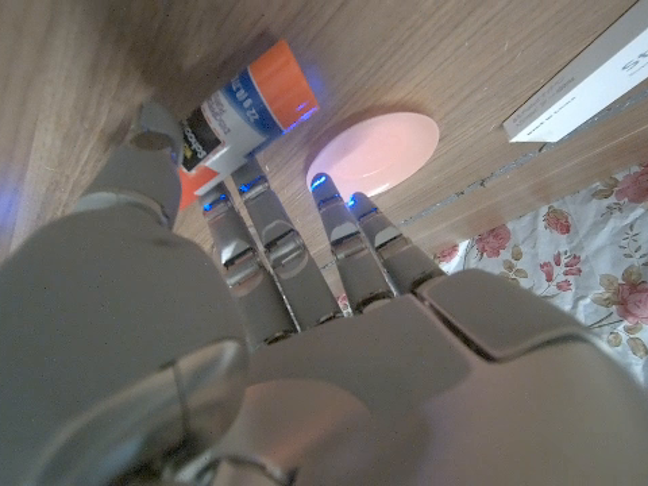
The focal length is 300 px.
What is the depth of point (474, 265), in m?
0.577
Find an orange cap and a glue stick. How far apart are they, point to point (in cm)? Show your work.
Orange cap: pixel (276, 72), depth ~ 10.8 cm
Glue stick: pixel (258, 107), depth ~ 11.1 cm
Gap across the image ~ 1.2 cm
Depth gap = 11.1 - 10.8 = 0.3 cm
Total distance = sqrt(gap across the image**2 + depth gap**2) = sqrt(1.2**2 + 0.3**2) = 1.2 cm
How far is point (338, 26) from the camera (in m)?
0.131
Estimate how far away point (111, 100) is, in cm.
13.4
